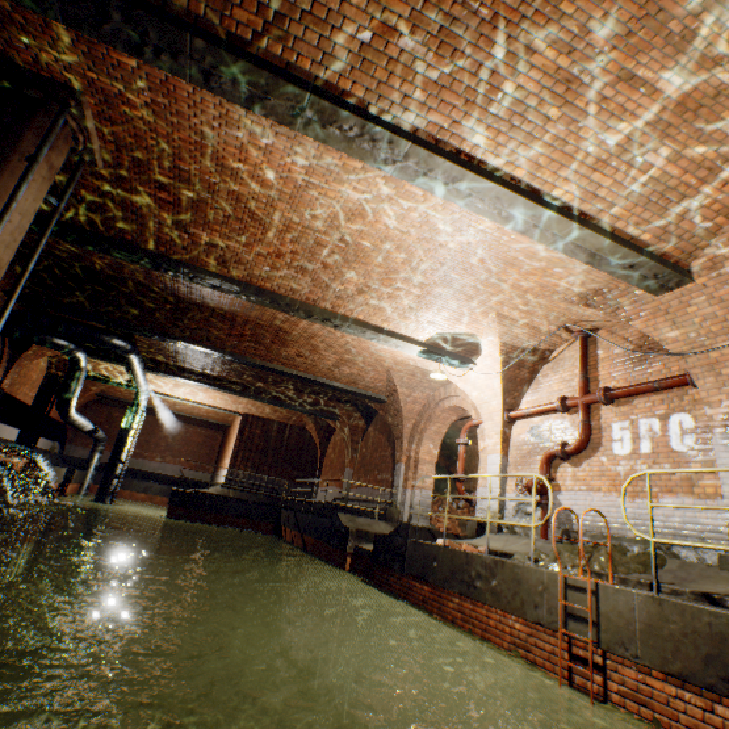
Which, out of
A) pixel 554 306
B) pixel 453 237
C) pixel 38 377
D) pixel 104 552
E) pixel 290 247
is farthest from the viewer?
pixel 104 552

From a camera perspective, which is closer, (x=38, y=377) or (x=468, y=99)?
(x=468, y=99)

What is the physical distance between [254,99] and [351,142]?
1.17 meters

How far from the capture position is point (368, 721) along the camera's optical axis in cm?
881

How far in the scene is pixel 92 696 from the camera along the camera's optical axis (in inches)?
427

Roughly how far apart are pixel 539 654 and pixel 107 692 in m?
12.0

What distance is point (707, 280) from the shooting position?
20.7ft

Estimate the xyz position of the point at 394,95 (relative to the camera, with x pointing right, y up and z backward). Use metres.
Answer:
(0.32, 2.93, -4.53)

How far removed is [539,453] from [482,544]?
2.36 meters

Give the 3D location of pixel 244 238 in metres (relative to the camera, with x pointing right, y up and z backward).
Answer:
(-2.27, 2.39, -7.80)

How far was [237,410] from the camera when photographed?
2259 cm

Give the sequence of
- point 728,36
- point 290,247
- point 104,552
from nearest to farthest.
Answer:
point 728,36
point 290,247
point 104,552

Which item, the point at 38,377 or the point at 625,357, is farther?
the point at 38,377

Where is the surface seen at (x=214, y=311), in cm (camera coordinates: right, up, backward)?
(-417, 146, -1143)

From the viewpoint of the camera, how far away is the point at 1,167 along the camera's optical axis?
491cm

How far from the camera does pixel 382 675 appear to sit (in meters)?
8.80

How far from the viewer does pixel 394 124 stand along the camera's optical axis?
15.7ft

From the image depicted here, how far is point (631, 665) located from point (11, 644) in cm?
1600

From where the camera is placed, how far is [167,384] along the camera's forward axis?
20485 millimetres

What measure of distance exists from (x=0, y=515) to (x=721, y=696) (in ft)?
56.5

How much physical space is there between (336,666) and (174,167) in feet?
40.0

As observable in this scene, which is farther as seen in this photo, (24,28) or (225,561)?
(225,561)

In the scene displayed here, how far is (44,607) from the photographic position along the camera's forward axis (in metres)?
15.5
